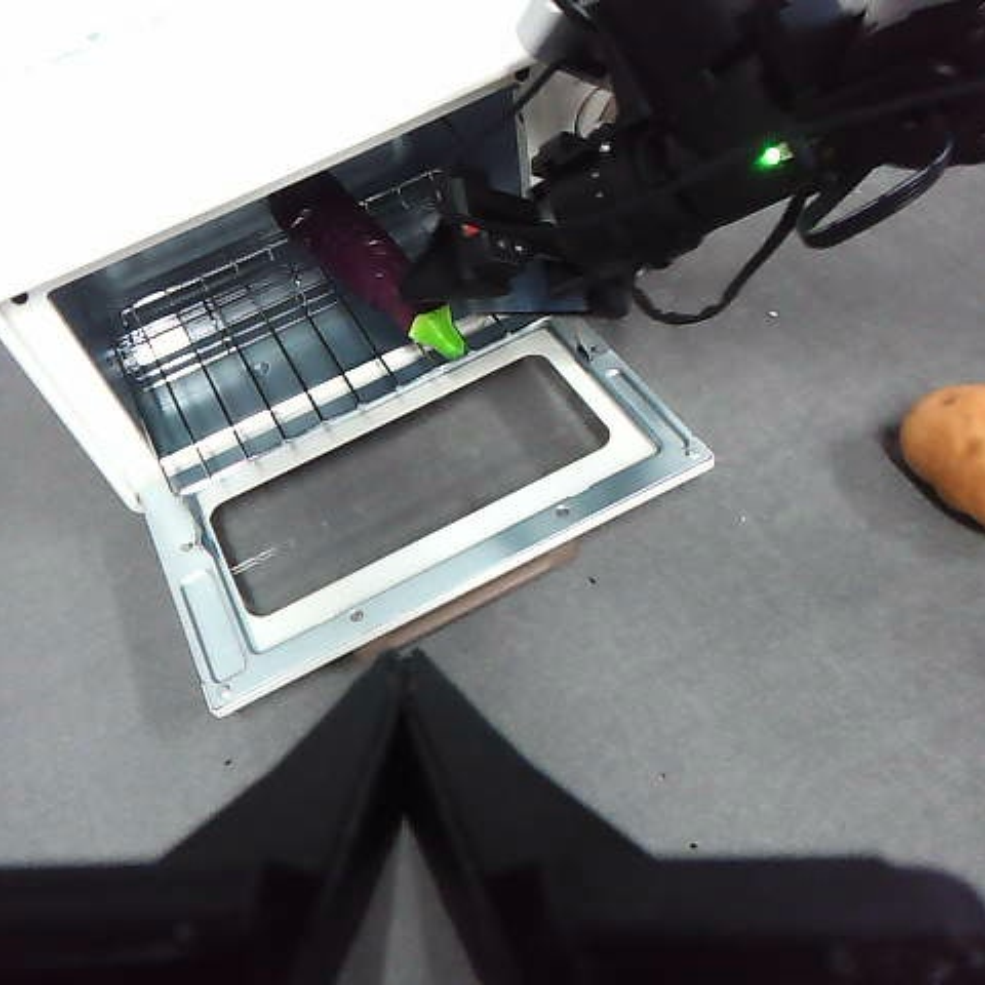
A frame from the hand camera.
How far does the hand need to go straight ahead to be even with the potato seen at (971, 440)? In cm, please.

33.5

lateral offset of the potato seen at (971, 440) from the gripper fingers? In cm, please. Positive means right.

27.8

